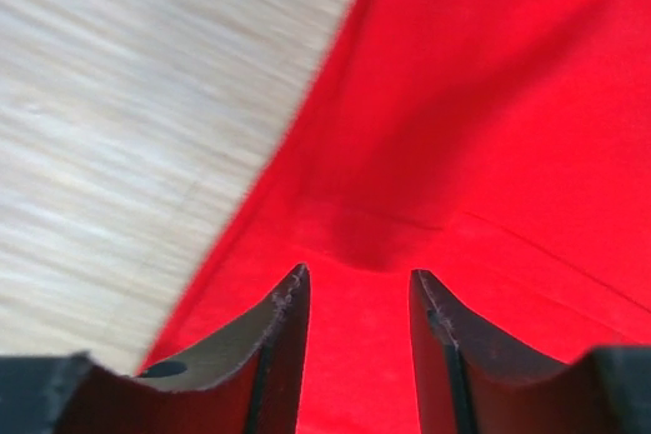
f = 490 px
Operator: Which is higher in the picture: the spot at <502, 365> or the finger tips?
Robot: the finger tips
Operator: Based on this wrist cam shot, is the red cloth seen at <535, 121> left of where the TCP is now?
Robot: nope
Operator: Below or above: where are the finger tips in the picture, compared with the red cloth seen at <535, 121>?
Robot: below
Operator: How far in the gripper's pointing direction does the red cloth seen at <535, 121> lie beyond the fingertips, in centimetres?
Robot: 6.7 centimetres
